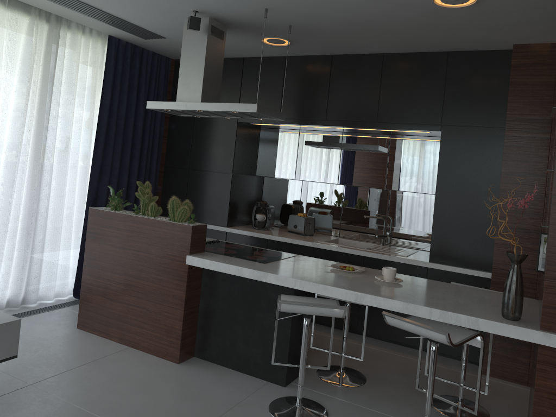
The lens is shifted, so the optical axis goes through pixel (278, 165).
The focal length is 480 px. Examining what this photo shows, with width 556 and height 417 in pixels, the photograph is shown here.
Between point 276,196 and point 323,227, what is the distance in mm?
673

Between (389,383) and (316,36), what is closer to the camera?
(389,383)

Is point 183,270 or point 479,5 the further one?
point 183,270

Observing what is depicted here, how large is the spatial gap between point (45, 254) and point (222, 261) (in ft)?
6.93

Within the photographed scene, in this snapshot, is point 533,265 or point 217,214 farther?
point 217,214

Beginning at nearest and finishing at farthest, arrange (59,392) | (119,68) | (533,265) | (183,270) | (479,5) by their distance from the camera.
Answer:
(59,392) < (479,5) < (183,270) < (533,265) < (119,68)

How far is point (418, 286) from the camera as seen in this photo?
3039 millimetres

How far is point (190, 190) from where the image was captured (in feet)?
17.3

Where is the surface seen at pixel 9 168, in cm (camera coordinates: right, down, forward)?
(-222, 2, 396)

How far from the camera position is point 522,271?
3.59 m

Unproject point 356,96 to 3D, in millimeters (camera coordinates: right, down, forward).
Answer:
(724, -639, 4423)

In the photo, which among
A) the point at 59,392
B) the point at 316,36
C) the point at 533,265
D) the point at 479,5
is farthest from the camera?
the point at 316,36

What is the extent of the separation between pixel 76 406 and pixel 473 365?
9.72 feet

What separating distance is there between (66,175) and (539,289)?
388cm

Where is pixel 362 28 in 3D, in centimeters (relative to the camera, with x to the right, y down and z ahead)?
(65, -105, 368)

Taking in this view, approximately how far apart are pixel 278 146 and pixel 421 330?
316cm

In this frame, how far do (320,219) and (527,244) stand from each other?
218 centimetres

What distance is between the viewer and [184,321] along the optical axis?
3338 mm

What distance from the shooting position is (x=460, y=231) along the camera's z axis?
3.94 metres

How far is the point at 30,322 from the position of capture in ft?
12.6

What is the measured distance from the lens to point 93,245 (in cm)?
377

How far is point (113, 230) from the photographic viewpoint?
3.68 m

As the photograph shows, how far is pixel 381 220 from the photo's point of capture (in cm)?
493
